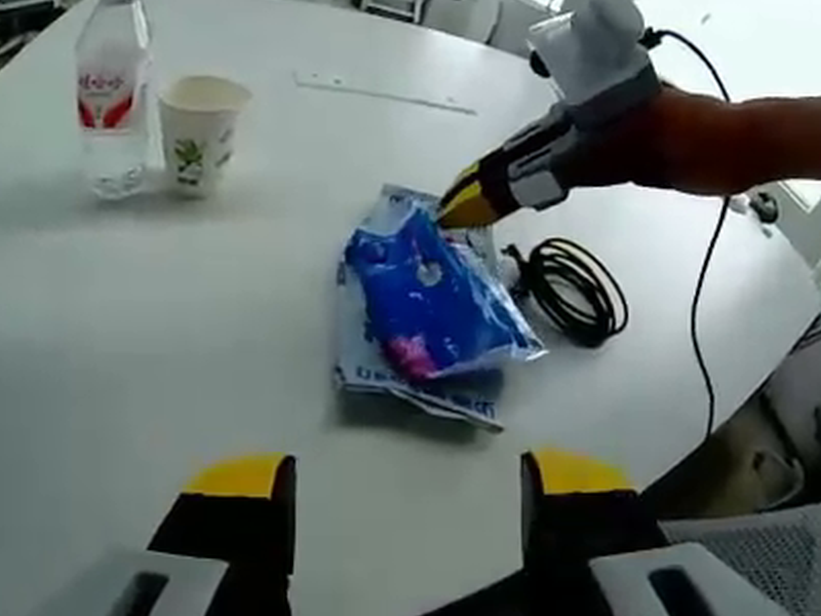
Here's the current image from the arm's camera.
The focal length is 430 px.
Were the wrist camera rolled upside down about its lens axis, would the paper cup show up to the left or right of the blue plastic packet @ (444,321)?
right

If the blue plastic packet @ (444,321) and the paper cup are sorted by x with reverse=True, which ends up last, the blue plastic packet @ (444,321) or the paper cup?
the paper cup

